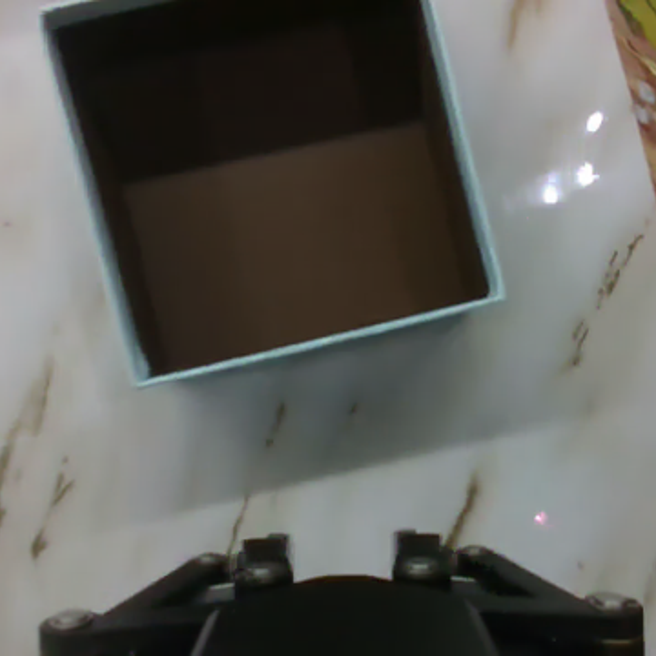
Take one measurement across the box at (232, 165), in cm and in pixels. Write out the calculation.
Physical size ≈ 14.7 cm
Opposite edges: (92, 200), (456, 111)
Size in the image = √((456 - 92)² + (200 - 111)²) = 375 px
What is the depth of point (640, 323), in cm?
38.6
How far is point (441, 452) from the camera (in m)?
0.38
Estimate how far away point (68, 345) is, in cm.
37.3
